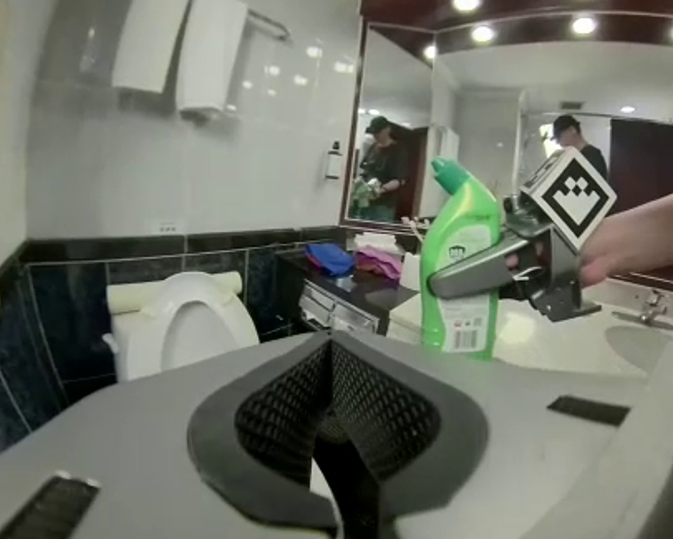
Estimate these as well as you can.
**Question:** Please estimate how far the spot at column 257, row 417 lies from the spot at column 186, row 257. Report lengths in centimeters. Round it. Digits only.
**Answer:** 82

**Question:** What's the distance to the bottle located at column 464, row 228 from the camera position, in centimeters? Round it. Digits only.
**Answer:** 24

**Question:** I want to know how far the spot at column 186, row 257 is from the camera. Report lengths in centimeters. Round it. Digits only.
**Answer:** 75

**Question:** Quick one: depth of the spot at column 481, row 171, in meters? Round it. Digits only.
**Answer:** 2.07

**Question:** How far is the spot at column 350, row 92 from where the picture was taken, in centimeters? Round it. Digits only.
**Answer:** 97

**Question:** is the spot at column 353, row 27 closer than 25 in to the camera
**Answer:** nope

